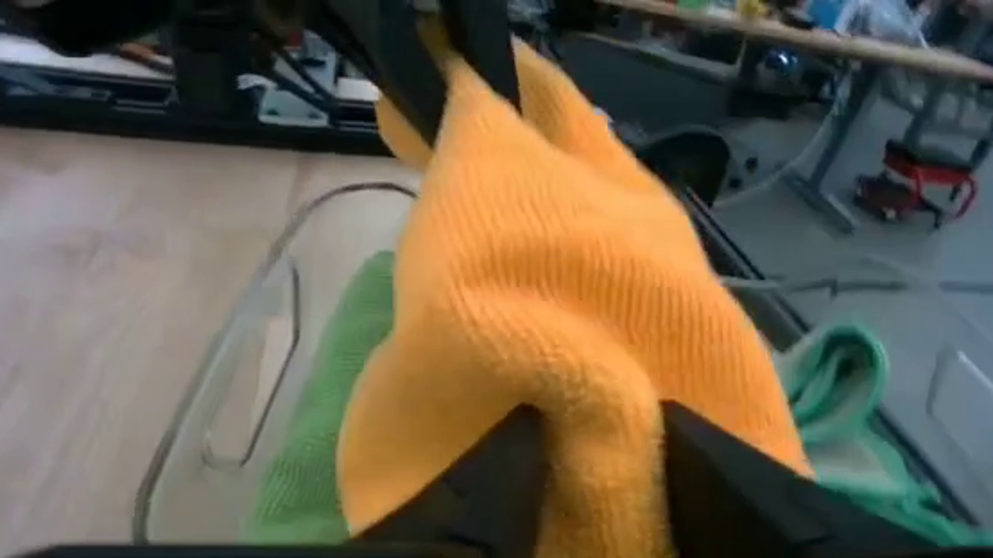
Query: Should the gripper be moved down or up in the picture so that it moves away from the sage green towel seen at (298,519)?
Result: up
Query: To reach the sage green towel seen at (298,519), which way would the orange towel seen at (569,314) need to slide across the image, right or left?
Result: left
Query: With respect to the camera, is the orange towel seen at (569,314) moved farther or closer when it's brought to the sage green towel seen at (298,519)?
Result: farther
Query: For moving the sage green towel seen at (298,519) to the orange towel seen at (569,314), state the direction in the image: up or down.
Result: up
